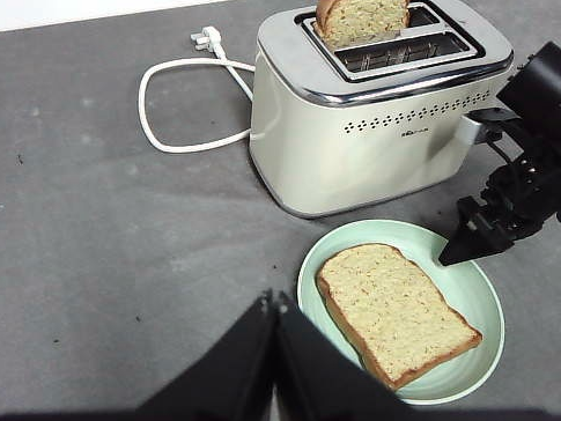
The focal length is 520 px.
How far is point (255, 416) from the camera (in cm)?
9.7
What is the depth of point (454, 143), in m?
0.57
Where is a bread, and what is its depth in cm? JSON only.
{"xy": [384, 303], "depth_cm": 49.6}
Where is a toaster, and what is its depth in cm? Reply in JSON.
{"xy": [359, 124], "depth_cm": 48.1}
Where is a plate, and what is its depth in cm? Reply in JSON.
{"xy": [466, 288], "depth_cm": 51.8}
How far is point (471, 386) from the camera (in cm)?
44.3
